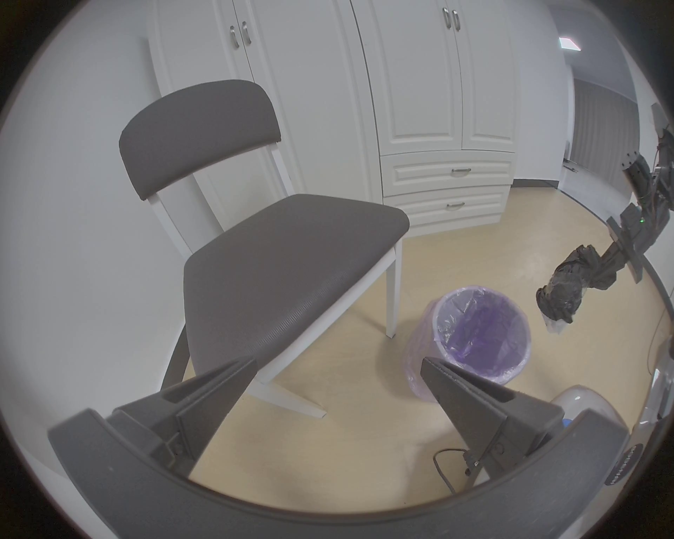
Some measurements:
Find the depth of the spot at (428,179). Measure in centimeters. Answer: about 72.3 cm
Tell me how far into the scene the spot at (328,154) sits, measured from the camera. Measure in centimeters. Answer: about 64.7 cm
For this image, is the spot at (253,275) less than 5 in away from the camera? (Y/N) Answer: N
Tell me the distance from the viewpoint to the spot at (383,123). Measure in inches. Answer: about 22.5 in
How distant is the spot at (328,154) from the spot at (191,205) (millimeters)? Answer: about 799 mm
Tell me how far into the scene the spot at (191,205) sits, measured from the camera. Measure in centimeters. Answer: about 80.9 cm
